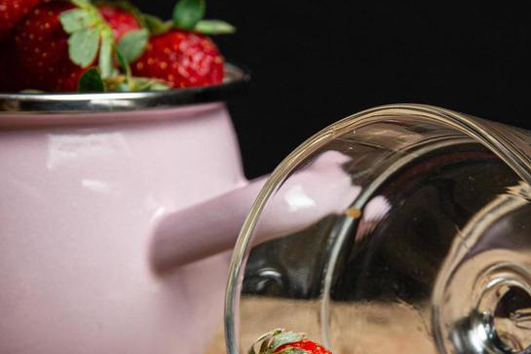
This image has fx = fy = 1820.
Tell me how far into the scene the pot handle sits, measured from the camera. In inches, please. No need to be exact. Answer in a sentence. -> In camera coordinates, the pot handle has a depth of 19 inches.
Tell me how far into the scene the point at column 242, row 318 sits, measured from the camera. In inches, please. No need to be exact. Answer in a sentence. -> In camera coordinates, the point at column 242, row 318 has a depth of 18 inches.
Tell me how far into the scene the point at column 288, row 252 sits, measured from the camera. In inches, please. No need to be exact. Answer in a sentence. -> In camera coordinates, the point at column 288, row 252 has a depth of 19 inches.
